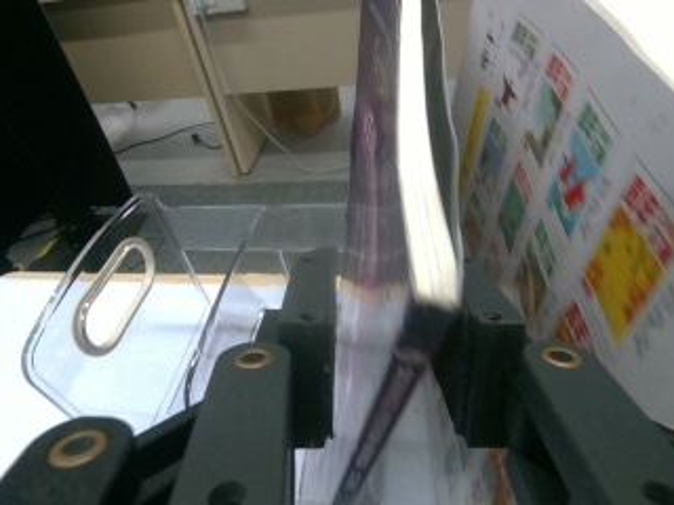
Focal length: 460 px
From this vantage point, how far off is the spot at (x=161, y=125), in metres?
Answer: Around 2.202 metres.
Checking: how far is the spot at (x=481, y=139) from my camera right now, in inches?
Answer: About 7.6 inches.
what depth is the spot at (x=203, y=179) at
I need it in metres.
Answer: It's about 1.803 metres away.
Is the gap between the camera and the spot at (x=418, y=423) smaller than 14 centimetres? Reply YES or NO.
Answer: NO
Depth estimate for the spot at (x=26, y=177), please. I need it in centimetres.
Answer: Around 136.4 centimetres.
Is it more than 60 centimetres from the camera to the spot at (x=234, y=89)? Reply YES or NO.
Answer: YES
